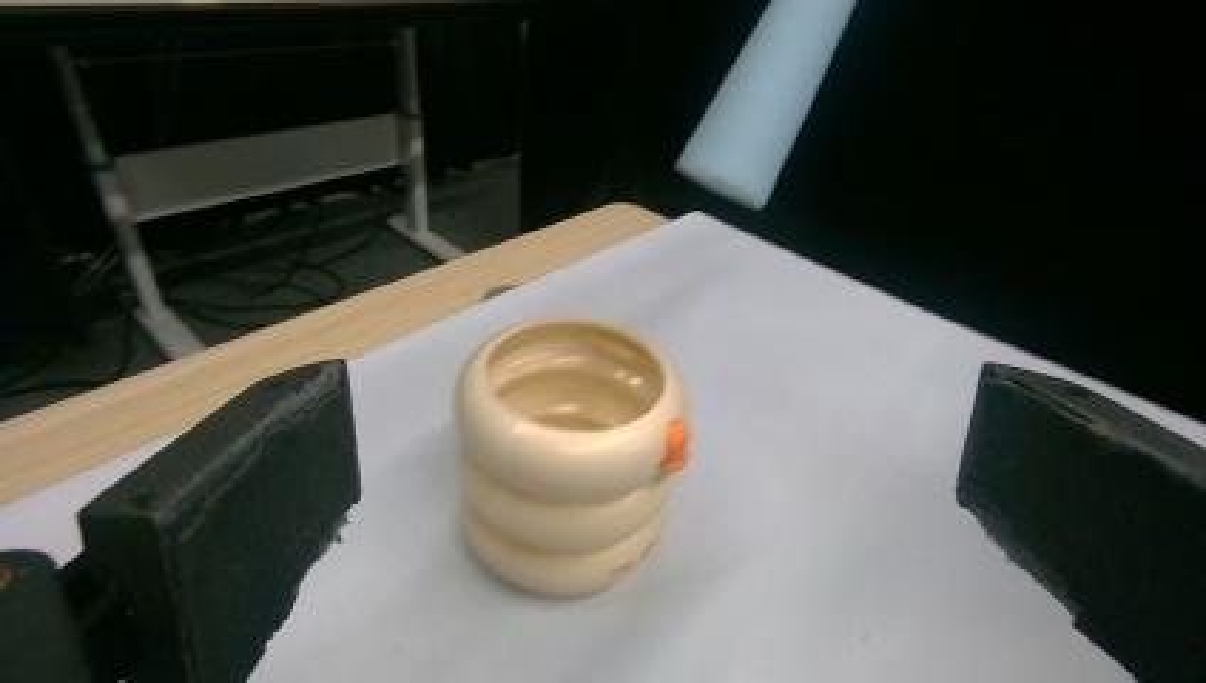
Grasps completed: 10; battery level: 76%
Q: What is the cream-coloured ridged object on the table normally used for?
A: Holding drinks
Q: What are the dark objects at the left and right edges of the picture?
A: Gripper fingers
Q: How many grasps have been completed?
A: 10 grasps
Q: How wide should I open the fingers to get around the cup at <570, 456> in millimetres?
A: Something like 99 millimetres.
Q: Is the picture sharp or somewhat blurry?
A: Somewhat blurry
